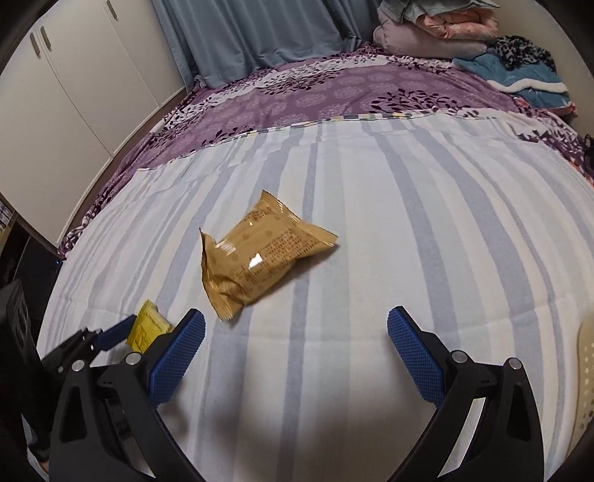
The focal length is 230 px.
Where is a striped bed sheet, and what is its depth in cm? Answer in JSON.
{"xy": [459, 221], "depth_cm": 16.2}
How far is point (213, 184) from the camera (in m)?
0.330
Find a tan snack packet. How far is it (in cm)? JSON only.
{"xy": [258, 251], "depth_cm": 15.9}
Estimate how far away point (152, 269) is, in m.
0.239
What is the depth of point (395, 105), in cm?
46.8
